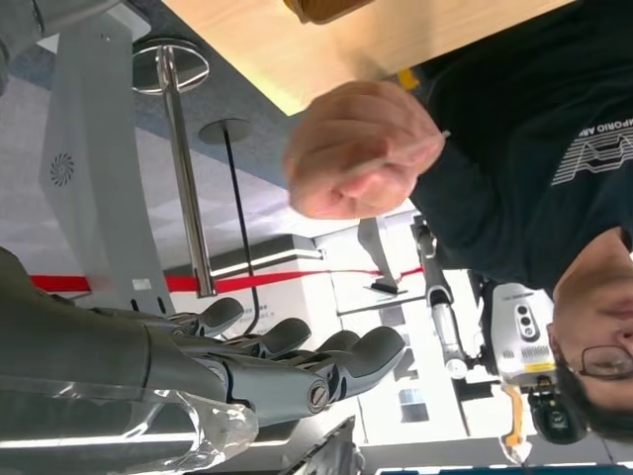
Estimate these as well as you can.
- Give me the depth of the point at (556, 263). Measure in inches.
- 28.6 in.
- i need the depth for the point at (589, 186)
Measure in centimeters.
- 71.9 cm.
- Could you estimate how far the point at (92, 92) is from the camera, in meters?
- 1.108 m.
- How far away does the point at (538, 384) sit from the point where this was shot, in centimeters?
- 166.0 cm.
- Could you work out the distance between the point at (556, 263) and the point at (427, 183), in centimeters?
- 25.9 cm.
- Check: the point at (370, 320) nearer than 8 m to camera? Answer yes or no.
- Yes.
